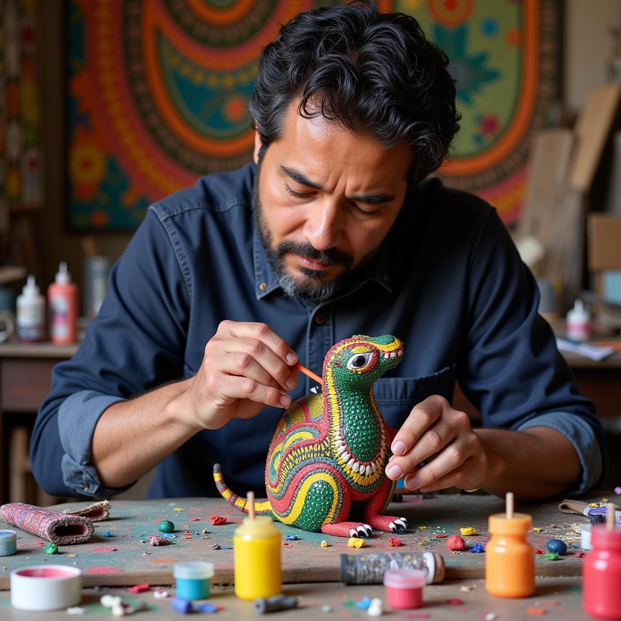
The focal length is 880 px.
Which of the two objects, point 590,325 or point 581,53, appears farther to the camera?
point 581,53

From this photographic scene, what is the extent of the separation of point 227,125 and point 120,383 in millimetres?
2722

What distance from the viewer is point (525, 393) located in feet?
4.94

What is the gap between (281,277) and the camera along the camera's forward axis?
4.66 feet

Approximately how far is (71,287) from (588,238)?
2138mm

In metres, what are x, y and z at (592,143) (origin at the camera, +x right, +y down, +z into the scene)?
(1.17, -0.69, 3.64)

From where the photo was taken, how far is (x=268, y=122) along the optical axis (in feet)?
4.50

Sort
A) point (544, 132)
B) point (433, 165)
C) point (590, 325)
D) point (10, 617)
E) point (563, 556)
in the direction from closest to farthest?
1. point (10, 617)
2. point (563, 556)
3. point (433, 165)
4. point (590, 325)
5. point (544, 132)

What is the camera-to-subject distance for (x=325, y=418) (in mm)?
1165

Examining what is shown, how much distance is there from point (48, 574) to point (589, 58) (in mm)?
3698

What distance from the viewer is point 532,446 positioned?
1.36m

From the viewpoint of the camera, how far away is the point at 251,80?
4.04 m

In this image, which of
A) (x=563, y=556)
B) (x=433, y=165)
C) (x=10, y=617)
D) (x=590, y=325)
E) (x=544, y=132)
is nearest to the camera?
(x=10, y=617)

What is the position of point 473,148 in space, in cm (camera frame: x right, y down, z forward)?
(74, -74, 399)

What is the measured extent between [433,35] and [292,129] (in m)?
2.87

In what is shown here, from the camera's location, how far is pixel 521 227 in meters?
3.93

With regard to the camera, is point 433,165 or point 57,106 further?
point 57,106

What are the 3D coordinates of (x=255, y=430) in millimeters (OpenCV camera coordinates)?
(-95, 205, 1496)

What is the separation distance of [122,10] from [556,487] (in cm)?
330

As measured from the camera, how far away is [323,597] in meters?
0.96

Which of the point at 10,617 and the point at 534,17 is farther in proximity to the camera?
the point at 534,17

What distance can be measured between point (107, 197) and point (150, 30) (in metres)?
0.78

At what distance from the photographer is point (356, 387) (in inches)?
45.9
